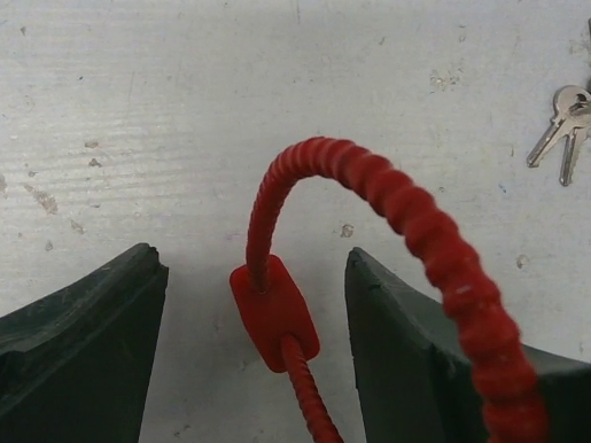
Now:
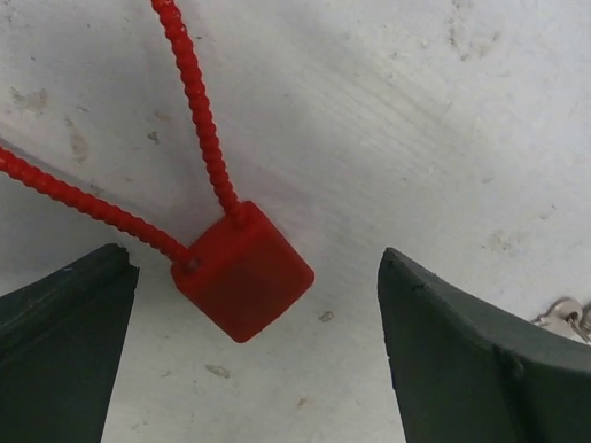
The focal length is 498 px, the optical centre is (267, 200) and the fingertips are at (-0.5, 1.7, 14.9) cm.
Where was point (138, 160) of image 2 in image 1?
[94, 186]
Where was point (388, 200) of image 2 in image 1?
[312, 103]
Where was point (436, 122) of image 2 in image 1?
[298, 26]
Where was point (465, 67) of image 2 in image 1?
out of view
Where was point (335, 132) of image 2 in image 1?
[226, 79]
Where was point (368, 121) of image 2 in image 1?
[245, 56]
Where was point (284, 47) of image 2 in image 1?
[143, 47]
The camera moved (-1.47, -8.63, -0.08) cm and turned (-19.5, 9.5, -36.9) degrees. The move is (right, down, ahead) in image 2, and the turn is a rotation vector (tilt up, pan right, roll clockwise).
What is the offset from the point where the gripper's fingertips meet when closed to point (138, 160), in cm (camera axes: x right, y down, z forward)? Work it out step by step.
In image 1: (94, 186)
Lens distortion: small
Without the rotation = (94, 186) rotated by (19.5, -9.5, 36.9) degrees = (86, -143)
Disparity in y = -143 - 160 = -303 px
Pixels from centre = -143 - 200 = -343 px
Depth = (focal length * move down - pixels from centre * move ahead) / disparity = (498 * (-8.63) - (-343) * (-0.08)) / (-303) = (-4297.74 - 27.44) / (-303) = -4325.18 / (-303) = 14.3 cm
Right of the camera = (x - centre x) * depth / focal length = (138 - 267) * 14.3 / 498 = -3.7 cm
Down from the camera = (y - centre y) * depth / focal length = (160 - 200) * 14.3 / 498 = -1.1 cm
From the fingertips = (right, down, depth) - fingertips = (-3.7, -1.1, 14.3) - (-0.5, 1.7, 14.9) = (-3.2, -2.8, -0.6) cm
Between the fingers? no
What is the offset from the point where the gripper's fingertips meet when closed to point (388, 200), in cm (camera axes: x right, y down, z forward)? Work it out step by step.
In image 1: (312, 103)
Lens distortion: small
Without the rotation = (312, 103) rotated by (19.5, -9.5, 36.9) degrees = (347, -51)
Disparity in y = -51 - 200 = -251 px
Pixels from centre = -51 - 200 = -251 px
Depth = (focal length * move down - pixels from centre * move ahead) / disparity = (498 * (-8.63) - (-251) * (-0.08)) / (-251) = (-4297.74 - 20.08) / (-251) = -4317.82 / (-251) = 17.2 cm
Right of the camera = (x - centre x) * depth / focal length = (388 - 267) * 17.2 / 498 = 4.2 cm
Down from the camera = (y - centre y) * depth / focal length = (200 - 200) * 17.2 / 498 = 0.0 cm
From the fingertips = (right, down, depth) - fingertips = (4.2, 0.0, 17.2) - (-0.5, 1.7, 14.9) = (4.7, -1.7, 2.3) cm
Between the fingers? no
